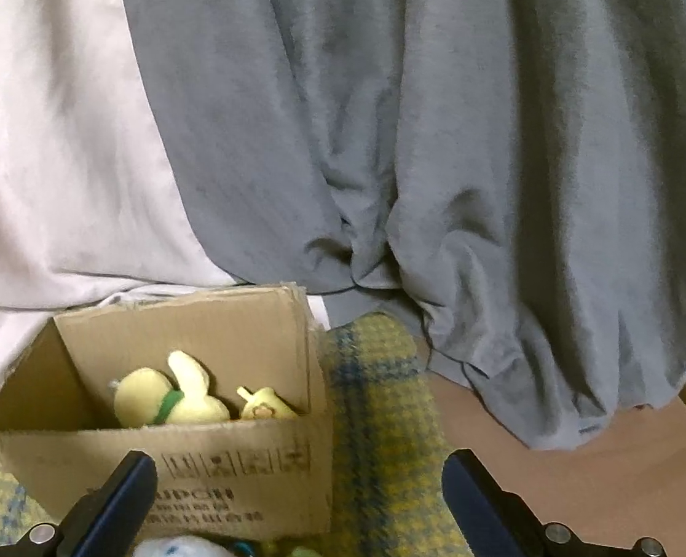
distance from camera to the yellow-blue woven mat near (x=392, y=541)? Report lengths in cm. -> 24.7 centimetres
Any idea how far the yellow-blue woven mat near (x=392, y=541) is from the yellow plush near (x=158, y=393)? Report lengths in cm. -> 23.7 centimetres
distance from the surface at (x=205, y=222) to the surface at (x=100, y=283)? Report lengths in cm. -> 16.6 centimetres
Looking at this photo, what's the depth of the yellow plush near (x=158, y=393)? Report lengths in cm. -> 29.1 centimetres
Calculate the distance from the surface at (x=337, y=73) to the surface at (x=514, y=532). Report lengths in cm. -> 39.2 centimetres
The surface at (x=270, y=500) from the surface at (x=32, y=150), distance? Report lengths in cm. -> 41.1 centimetres
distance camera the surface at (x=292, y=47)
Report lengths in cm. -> 30.9 centimetres
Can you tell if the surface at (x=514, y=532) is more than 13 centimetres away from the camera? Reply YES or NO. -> NO
